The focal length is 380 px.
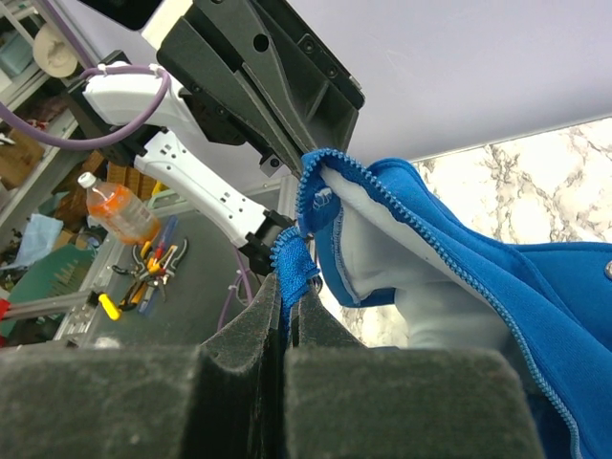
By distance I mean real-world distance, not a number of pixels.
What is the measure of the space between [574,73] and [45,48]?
2.390 meters

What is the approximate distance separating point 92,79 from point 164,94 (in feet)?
0.465

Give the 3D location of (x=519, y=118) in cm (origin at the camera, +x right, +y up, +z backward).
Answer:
(40.5, 22.0, -71.4)

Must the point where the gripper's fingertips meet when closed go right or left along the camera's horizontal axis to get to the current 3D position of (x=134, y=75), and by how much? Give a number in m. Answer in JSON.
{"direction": "left", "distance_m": 0.187}

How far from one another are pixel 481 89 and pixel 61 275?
4.829ft

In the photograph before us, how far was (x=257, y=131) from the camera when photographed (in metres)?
0.175

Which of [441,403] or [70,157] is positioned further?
[70,157]

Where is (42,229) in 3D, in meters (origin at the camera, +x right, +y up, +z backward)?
(-1.464, 0.018, -2.034)

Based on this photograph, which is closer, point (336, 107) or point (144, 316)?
point (336, 107)

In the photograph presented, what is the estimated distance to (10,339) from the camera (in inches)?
33.94

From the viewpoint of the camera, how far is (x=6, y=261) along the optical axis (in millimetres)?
2063

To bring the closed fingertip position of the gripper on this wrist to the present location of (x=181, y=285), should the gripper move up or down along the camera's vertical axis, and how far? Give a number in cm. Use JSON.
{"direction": "down", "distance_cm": 9.0}

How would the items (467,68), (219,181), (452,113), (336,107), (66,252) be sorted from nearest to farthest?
(336,107) → (219,181) → (467,68) → (452,113) → (66,252)

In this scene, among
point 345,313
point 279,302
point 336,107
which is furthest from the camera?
point 345,313

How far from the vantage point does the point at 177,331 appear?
0.692 meters

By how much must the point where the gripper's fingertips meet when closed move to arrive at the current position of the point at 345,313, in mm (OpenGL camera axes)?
(64, -109, -446)

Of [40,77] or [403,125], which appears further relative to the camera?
[40,77]

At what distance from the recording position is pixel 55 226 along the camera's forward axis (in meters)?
2.039

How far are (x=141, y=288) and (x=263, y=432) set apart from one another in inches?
31.47

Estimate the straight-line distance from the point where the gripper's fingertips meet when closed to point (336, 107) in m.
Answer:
0.111

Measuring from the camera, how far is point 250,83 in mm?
181

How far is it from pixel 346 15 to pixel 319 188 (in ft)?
1.854

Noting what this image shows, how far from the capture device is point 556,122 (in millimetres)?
715

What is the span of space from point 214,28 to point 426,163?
24.72 inches

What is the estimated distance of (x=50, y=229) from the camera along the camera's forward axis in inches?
80.07

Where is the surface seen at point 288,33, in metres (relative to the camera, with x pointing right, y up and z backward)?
(-0.012, 0.111, -0.208)

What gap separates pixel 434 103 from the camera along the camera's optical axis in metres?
0.704
